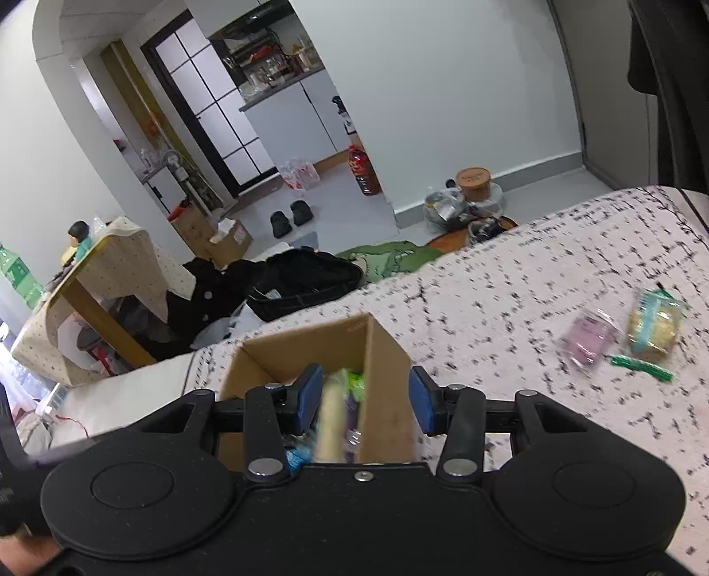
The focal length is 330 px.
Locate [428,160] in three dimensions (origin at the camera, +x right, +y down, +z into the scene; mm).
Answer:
(259, -528, 1237)

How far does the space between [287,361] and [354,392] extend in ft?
0.252

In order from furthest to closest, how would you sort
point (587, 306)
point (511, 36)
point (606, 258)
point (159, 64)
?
point (159, 64)
point (511, 36)
point (606, 258)
point (587, 306)

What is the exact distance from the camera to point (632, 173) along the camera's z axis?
0.835 meters

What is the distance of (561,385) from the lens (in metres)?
0.238

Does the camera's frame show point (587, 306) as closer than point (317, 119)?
Yes

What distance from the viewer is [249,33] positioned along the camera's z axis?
6.465ft

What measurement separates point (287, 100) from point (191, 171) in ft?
4.070

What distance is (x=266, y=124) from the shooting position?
2.159m

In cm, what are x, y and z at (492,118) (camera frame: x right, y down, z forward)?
(50.2, -67.7, 109.9)

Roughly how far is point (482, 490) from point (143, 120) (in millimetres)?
3475

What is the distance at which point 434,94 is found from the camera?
3.467ft

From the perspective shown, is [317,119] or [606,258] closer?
[606,258]

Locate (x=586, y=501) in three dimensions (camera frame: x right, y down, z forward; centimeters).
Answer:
(3.9, 3.6, 3.9)

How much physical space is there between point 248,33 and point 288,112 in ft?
2.954

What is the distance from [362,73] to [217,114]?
2.142 m

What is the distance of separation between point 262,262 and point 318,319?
1.272m

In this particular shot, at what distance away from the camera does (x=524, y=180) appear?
1.235m

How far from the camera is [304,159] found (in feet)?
7.286

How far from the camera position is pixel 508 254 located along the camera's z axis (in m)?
0.366

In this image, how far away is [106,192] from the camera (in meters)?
1.182

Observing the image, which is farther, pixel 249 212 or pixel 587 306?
pixel 249 212

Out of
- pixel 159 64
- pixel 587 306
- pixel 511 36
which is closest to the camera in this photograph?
pixel 587 306
